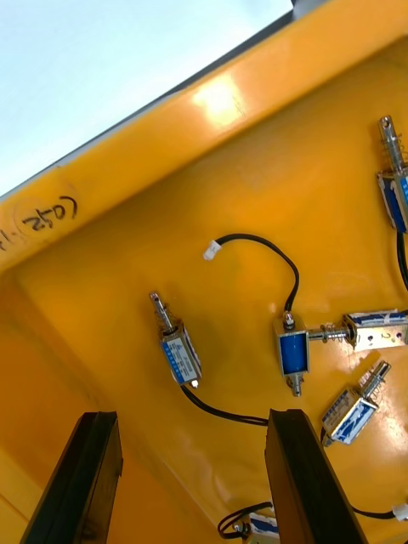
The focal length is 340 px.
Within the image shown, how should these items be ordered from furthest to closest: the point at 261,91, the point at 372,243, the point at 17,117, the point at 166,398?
the point at 166,398
the point at 372,243
the point at 17,117
the point at 261,91

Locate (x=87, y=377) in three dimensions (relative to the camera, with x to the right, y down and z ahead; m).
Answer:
(-0.060, 0.063, 0.185)

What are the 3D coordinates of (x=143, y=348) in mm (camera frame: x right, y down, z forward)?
(-29, 47, 183)

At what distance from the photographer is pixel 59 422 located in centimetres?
15.3

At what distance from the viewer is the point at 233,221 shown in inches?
6.37

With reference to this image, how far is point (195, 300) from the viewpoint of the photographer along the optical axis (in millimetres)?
175

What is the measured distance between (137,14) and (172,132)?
0.081 meters

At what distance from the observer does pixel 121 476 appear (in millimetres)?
174

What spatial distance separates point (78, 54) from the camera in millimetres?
136

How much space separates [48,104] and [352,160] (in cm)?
13.8

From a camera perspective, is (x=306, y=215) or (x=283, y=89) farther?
(x=306, y=215)

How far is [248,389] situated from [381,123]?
0.499ft

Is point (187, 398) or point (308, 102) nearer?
point (308, 102)

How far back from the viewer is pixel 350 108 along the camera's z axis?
0.481ft

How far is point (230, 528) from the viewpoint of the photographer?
0.748ft

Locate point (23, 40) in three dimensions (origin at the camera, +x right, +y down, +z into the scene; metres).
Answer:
(-0.070, -0.090, 0.134)

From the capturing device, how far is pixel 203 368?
0.189m

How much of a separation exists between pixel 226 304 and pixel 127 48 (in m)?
0.125

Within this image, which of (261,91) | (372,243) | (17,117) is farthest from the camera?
(372,243)

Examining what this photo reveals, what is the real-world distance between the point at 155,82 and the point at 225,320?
119 millimetres

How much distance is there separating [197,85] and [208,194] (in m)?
0.074

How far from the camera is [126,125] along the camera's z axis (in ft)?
0.288

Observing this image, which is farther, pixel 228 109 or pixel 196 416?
pixel 196 416
